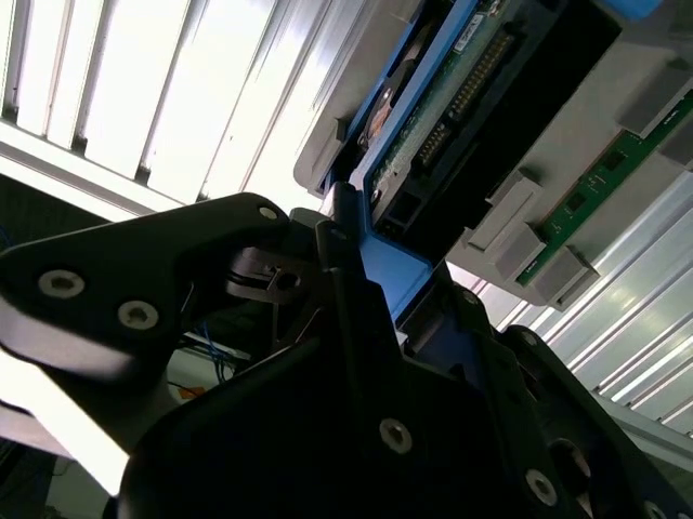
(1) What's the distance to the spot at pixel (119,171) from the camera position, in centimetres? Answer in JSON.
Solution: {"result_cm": 27.0}
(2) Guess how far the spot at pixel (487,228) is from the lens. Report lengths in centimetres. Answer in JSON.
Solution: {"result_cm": 27.1}
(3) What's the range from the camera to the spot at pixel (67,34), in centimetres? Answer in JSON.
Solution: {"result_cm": 22.9}
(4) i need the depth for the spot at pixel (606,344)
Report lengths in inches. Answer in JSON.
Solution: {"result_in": 13.4}
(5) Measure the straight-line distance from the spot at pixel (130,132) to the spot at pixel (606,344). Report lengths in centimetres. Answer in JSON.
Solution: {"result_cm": 37.8}
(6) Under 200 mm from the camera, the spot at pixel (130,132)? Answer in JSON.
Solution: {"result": false}
